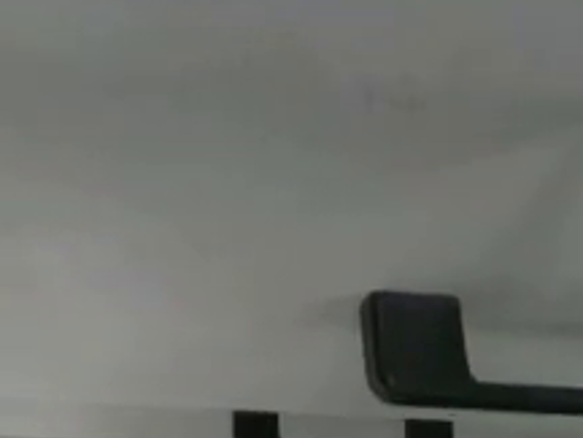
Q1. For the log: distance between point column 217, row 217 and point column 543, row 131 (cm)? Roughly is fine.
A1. Approx. 6 centimeters.

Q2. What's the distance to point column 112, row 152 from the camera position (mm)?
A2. Approx. 147 millimeters.

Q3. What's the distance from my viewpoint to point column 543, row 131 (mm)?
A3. Approx. 147 millimeters.

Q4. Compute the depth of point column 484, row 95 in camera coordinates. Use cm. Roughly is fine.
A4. Approx. 14 centimeters.

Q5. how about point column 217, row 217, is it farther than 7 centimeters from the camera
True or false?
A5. True.

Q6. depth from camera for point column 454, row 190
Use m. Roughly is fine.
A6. Approx. 0.16 meters.

